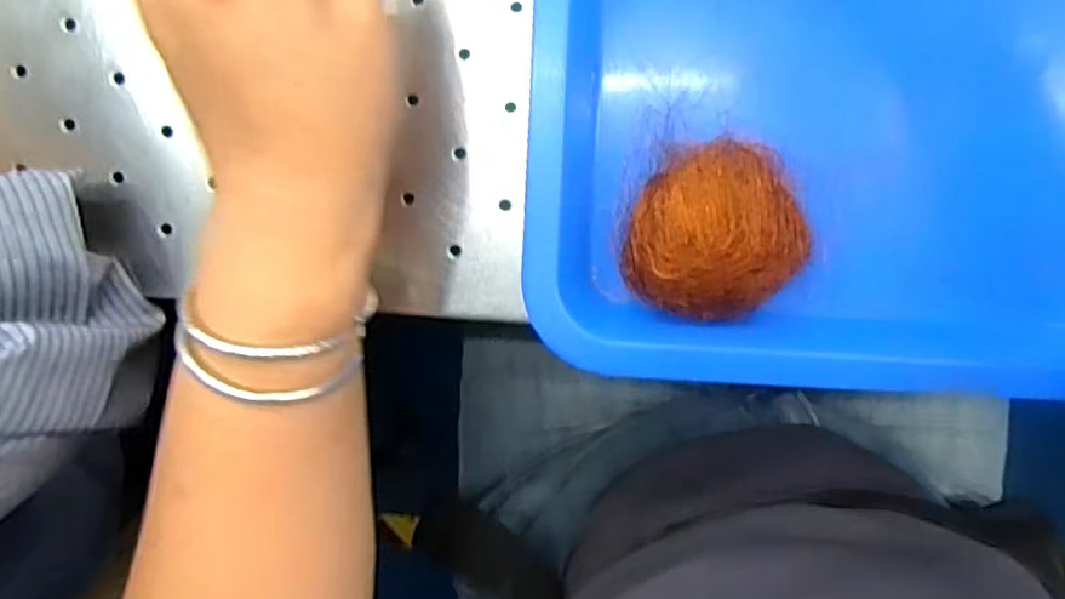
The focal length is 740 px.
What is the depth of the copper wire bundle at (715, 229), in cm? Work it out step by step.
Opposite edges: (622, 236), (812, 236)
Real span: about 7.2 cm
Apparent span = 812 - 622 = 190 px
Distance = focal length * real span / apparent span = 740 * 7.2 / 190 = 28.0 cm
